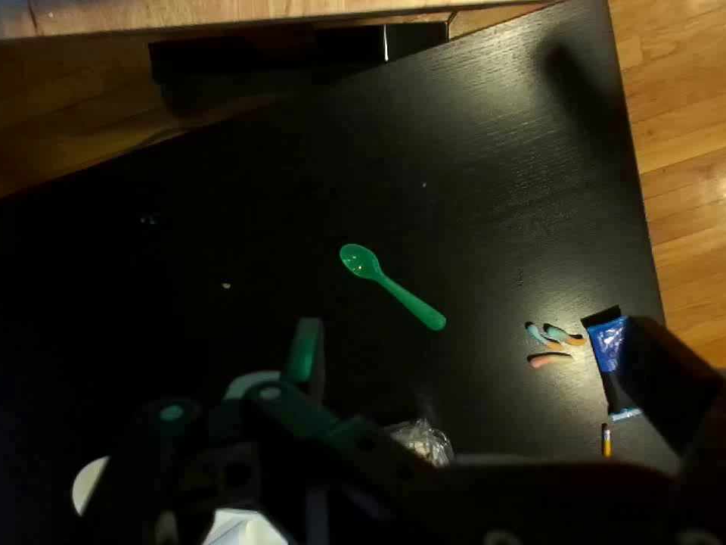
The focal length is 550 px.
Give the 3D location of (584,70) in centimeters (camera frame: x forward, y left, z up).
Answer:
(59.2, -23.7, 21.6)

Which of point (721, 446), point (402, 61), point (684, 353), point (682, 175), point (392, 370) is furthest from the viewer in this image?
point (682, 175)

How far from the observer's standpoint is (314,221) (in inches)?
24.84

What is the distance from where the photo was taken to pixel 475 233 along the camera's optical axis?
64.0 centimetres

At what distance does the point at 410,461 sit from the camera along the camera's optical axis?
3.47 inches

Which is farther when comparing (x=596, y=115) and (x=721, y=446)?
(x=596, y=115)

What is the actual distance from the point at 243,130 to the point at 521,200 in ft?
1.044

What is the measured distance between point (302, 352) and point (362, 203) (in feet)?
1.635

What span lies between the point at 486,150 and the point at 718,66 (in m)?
0.996

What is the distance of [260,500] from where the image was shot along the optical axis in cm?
11.6

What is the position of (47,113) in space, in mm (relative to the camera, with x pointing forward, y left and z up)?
(1308, 738, 371)

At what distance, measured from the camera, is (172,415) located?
0.107 metres

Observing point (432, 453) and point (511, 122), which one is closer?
point (511, 122)

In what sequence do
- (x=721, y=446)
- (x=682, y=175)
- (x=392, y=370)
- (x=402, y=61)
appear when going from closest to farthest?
(x=721, y=446)
(x=402, y=61)
(x=392, y=370)
(x=682, y=175)

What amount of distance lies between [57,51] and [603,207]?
4.064 feet

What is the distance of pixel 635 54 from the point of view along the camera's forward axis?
49.59 inches

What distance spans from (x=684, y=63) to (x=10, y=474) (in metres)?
1.498

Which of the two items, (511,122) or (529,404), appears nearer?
(511,122)

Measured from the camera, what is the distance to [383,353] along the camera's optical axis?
2.229ft

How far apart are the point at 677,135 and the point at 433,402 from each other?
1015 millimetres

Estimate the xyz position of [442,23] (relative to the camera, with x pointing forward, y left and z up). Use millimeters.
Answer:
(1074, -155, 481)

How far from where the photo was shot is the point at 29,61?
1.279 meters

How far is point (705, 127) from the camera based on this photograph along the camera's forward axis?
1.301 meters
